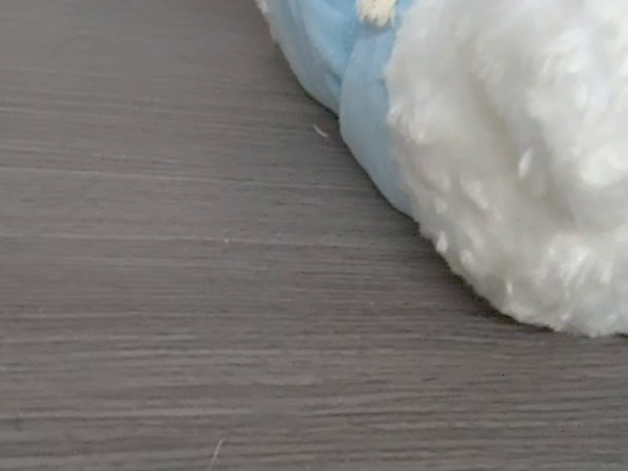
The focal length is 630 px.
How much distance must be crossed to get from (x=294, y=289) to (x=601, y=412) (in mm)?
106

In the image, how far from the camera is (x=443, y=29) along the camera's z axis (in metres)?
0.173

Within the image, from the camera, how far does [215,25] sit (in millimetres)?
329

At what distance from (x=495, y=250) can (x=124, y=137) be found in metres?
0.145

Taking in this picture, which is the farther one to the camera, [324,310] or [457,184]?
[324,310]

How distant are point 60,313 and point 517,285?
131 mm

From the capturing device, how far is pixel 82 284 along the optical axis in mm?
191

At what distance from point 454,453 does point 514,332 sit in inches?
2.21

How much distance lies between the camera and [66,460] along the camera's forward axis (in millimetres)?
150

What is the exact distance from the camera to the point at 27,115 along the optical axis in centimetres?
24.1

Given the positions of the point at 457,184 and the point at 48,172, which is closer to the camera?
the point at 457,184

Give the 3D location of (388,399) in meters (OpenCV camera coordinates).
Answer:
(0.022, 0.047, 0.190)

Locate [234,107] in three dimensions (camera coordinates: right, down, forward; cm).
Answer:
(-3.5, -4.8, 27.7)

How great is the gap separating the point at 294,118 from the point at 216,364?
0.426 feet

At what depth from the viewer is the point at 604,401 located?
213 mm

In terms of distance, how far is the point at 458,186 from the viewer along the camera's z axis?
0.580 feet

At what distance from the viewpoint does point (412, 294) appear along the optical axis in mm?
224

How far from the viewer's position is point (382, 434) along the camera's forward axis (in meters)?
0.181

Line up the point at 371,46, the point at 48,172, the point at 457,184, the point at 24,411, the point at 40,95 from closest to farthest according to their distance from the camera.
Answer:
the point at 24,411
the point at 457,184
the point at 371,46
the point at 48,172
the point at 40,95

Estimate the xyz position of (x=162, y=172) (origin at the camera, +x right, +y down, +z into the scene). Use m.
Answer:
(-0.058, -0.021, 0.237)

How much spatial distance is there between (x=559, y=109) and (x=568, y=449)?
0.100 meters

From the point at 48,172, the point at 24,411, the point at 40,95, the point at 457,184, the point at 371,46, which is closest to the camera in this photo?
the point at 24,411
